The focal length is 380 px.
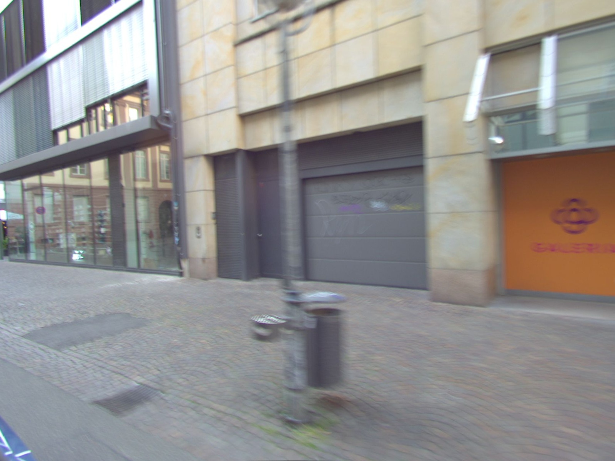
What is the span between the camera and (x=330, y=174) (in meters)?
8.23

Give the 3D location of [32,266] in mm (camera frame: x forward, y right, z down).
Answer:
(15959, -11698, 1471)

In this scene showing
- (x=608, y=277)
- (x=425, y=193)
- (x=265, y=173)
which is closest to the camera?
(x=608, y=277)

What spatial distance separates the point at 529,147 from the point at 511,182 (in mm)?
886

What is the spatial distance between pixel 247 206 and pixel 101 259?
942 cm

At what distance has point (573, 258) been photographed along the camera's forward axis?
245 inches

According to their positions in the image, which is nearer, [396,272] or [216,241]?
[396,272]

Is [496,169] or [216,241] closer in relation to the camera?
[496,169]

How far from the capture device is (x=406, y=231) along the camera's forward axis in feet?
24.5

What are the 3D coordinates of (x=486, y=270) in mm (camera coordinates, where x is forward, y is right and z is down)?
(5991, 2749, 596)

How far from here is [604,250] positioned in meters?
6.00

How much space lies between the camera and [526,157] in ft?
21.3

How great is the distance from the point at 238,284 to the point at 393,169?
14.1ft

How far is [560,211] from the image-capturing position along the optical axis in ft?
20.6

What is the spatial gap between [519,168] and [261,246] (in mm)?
5676

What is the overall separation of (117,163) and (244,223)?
5.62 meters

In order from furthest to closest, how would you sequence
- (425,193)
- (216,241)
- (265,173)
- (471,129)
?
(216,241) → (265,173) → (425,193) → (471,129)

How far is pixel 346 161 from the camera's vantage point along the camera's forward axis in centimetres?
794

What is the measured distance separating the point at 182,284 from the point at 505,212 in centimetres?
743

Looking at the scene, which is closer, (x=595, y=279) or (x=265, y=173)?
(x=595, y=279)

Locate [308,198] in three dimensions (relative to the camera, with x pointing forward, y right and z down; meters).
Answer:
(8.71, 0.00, -0.70)

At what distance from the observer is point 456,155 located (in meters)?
6.13

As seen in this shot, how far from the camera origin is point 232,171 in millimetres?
9473
